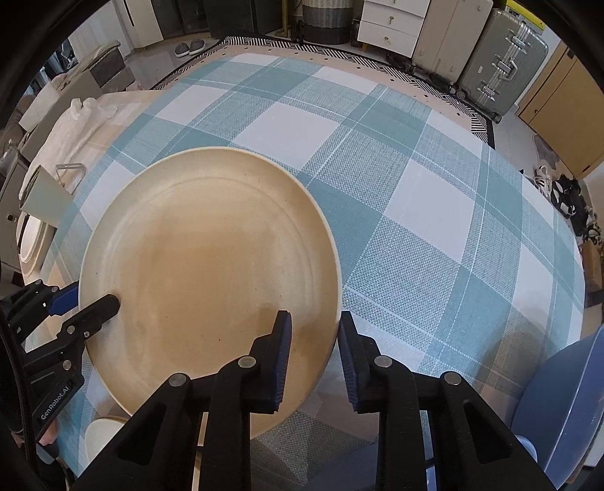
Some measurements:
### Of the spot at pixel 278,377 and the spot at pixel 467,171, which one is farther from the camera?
The spot at pixel 467,171.

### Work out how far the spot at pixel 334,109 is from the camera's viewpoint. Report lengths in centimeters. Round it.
20 cm.

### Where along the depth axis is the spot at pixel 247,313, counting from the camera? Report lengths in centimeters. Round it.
14 cm.

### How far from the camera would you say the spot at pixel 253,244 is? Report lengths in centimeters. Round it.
14 cm.

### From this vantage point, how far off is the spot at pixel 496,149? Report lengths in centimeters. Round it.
20 cm.

